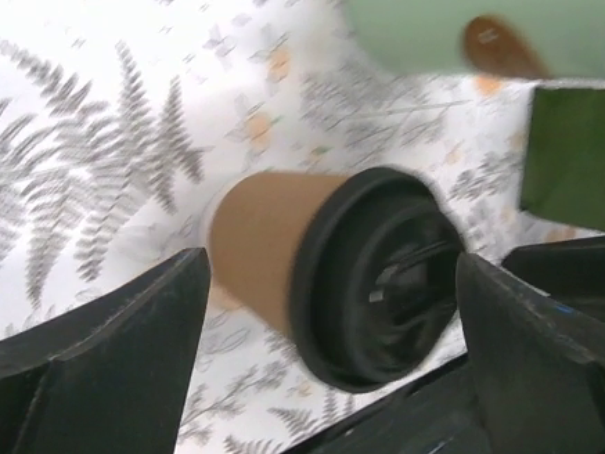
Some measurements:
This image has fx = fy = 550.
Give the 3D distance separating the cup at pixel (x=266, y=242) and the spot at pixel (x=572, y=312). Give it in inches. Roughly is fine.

roughly 5 in

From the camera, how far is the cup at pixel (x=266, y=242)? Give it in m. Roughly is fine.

It's 0.21 m away.

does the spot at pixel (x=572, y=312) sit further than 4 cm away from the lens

Yes

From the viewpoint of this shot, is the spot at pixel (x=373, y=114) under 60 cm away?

Yes

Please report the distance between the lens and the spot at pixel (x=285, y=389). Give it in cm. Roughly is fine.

Somewhere near 32 cm.

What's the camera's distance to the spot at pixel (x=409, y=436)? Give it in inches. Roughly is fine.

That's 17 in.

